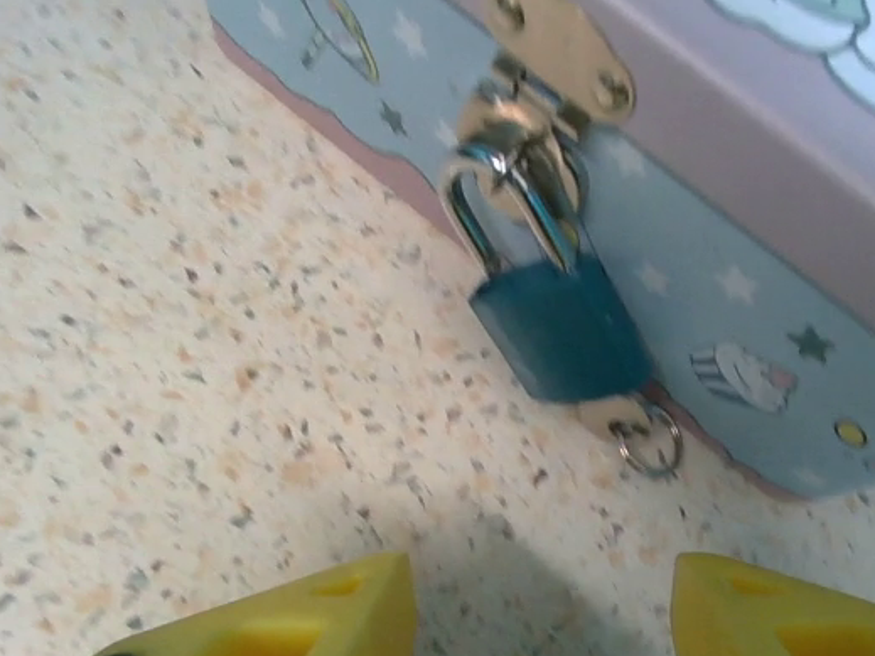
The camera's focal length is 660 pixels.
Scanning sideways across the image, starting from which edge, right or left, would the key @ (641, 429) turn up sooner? right
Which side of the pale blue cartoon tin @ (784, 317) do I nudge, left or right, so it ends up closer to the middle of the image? right
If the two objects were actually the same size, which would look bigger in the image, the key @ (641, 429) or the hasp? the hasp
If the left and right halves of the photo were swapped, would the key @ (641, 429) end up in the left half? yes
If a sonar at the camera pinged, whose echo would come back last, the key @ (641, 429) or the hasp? the key
